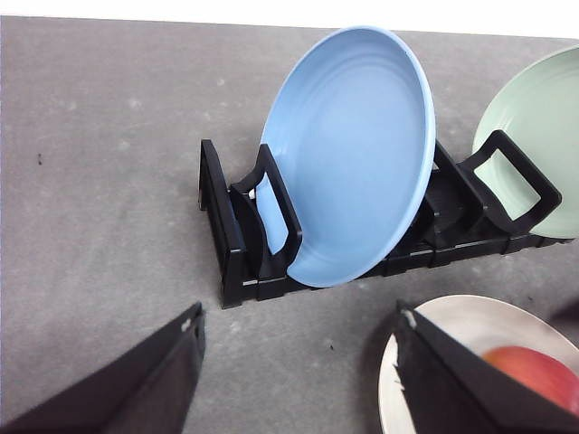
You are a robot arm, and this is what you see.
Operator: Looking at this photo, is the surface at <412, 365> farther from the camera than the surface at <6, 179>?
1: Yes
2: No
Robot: 2
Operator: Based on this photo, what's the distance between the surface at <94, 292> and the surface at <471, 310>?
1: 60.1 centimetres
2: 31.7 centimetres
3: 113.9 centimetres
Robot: 2
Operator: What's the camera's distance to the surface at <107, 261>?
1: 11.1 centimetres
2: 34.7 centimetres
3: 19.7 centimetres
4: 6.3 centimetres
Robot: 2
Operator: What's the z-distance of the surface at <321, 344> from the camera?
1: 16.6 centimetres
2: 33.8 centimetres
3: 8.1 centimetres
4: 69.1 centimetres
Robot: 2
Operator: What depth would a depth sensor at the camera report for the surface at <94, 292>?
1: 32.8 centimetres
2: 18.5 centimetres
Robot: 1
